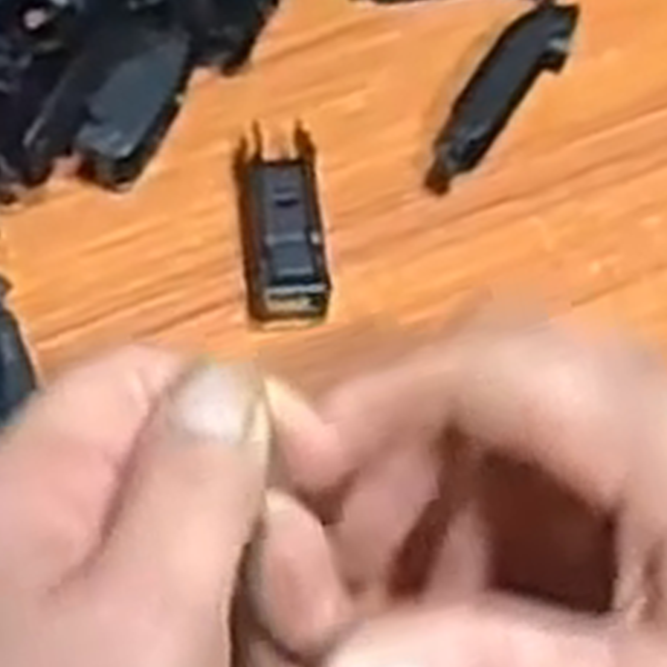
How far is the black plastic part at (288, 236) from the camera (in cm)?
43.1
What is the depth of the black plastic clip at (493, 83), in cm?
44.7
